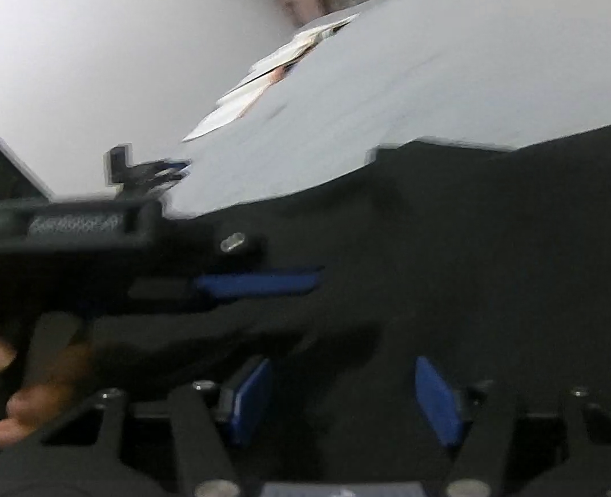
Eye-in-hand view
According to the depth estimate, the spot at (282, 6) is 229.4 centimeters from the camera.
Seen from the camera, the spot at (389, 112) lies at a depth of 42.7 centimeters.
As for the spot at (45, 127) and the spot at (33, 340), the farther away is the spot at (45, 127).
